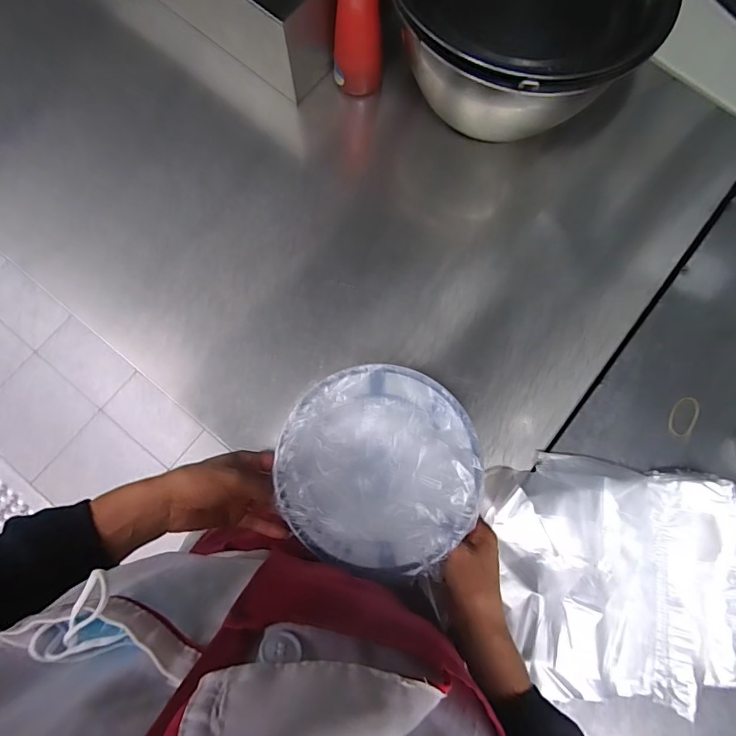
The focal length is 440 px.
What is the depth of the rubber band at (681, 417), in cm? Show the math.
Endpoints: (691, 397), (676, 437)
Actual size ~ 5.2 cm
Size in the image = sqrt((691 - 676)**2 + (437 - 397)**2) = 43 px
Distance = focal length * actual size / size in the image = 440 * 5.2 / 43 = 53.2 cm
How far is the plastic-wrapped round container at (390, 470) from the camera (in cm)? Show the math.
Endpoints: (378, 364), (378, 577)
Actual size ~ 21.4 cm
Size in the image = 577 - 364 = 213 px
Distance = focal length * actual size / size in the image = 440 * 21.4 / 213 = 44.2 cm
